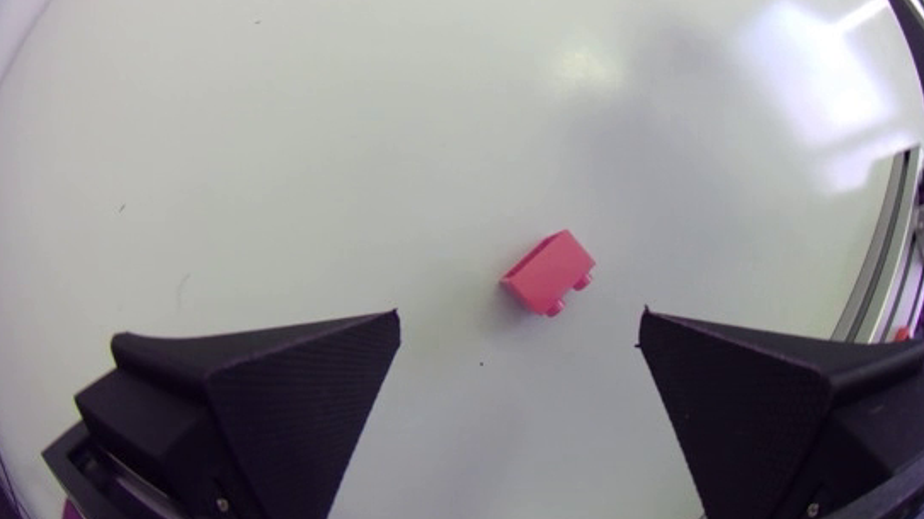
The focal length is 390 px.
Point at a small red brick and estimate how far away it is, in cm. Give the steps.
Position in the image: (550, 273)
Endpoints: (520, 304), (582, 245)
Apparent span = √((582 − 520)² + (304 − 245)²) = 86 px
Real span ≈ 3.4 cm
Depth = focal length × real span ÷ apparent span = 390 × 3.4 ÷ 86 = 15.4 cm
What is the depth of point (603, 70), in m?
0.20
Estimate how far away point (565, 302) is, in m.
0.18
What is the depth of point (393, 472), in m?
0.15
